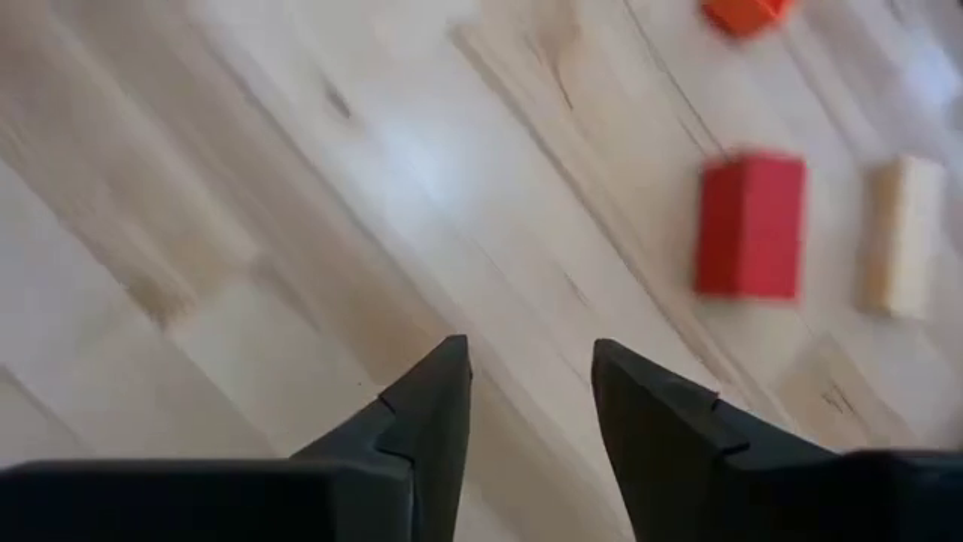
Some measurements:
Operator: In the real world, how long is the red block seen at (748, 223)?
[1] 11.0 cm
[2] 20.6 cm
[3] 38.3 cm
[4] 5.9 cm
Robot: 4
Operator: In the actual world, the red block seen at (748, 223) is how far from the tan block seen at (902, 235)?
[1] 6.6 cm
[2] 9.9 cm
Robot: 2
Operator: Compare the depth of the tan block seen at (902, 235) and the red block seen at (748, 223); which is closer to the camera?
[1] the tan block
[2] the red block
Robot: 2
